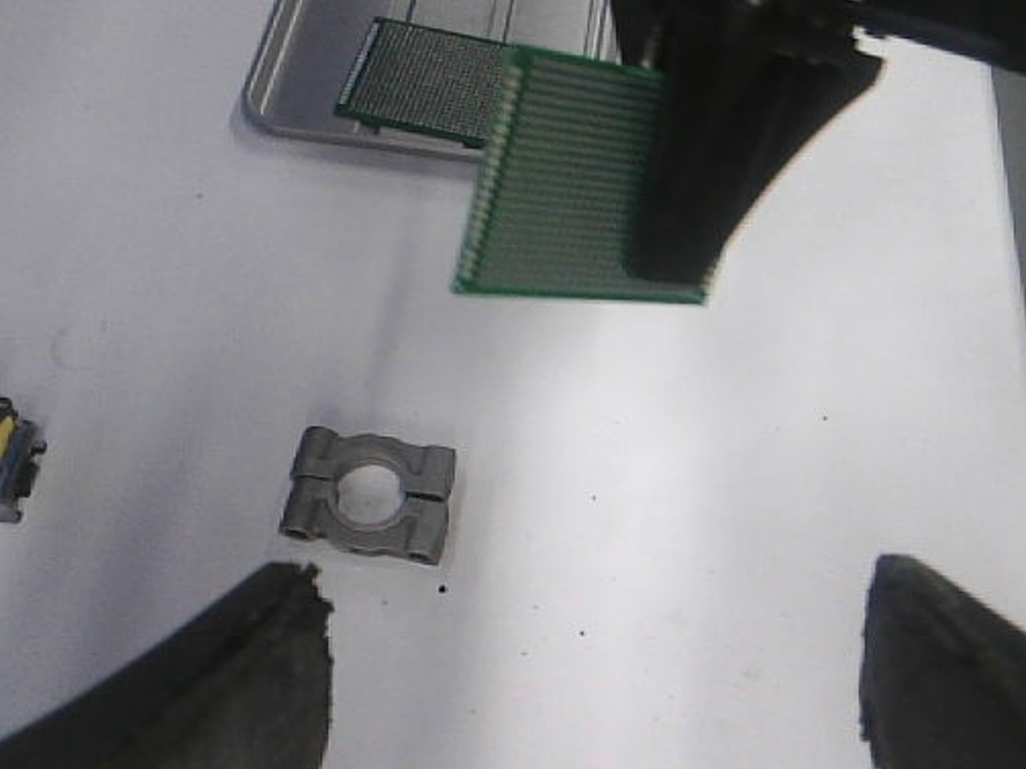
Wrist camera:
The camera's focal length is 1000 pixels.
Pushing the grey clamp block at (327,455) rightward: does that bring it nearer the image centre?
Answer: yes
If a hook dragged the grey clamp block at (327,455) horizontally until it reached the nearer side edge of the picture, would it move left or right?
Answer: left
